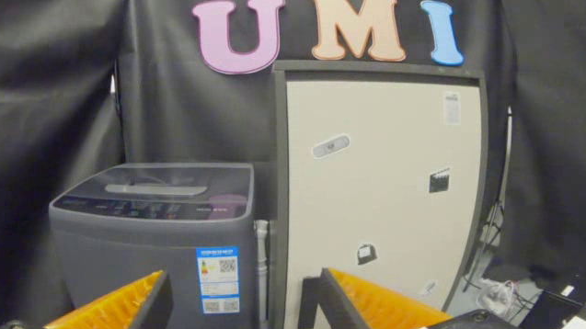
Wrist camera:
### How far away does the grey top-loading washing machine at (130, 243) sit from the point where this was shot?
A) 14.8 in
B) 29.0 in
A

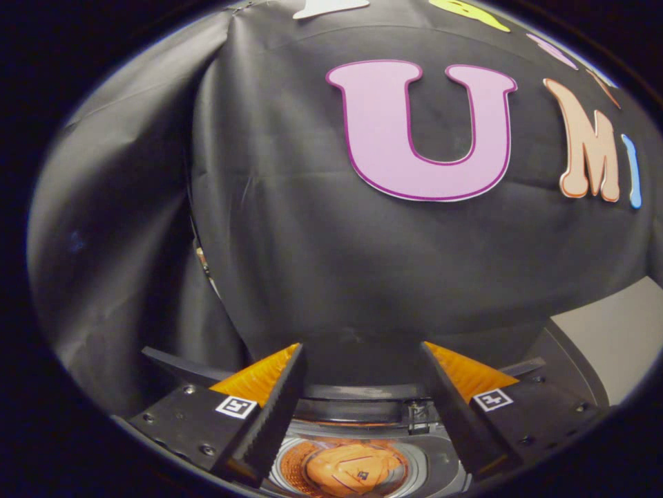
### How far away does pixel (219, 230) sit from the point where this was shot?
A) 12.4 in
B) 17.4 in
A

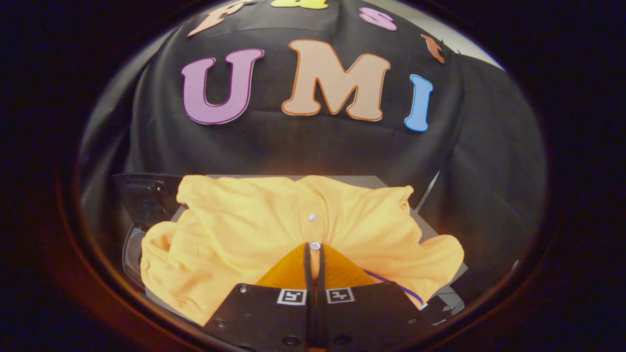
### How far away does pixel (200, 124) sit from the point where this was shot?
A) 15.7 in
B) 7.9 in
A

